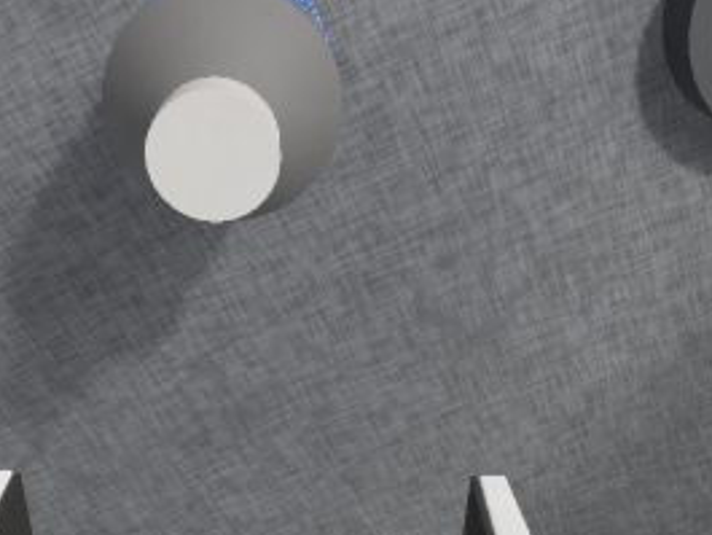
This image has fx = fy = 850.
Q1. Tell me how far into the scene the bottle seen at 221,119 sits, measured from the camera. Use centimetres.
A1. Approx. 18.7 centimetres

Q2. Estimate depth: the spot at 433,248. Use centimetres.
A2. Approx. 37.3 centimetres

Q3. Work out how far the spot at 318,208 is from the camera's viewpoint. Use centimetres.
A3. Approx. 36.0 centimetres

Q4. From this vantage point, how far off is the spot at 514,154 in centimetres?
A4. Approx. 35.9 centimetres

Q5. Less than 50 centimetres from the camera: is that where the spot at 288,184 is?
A5. Yes

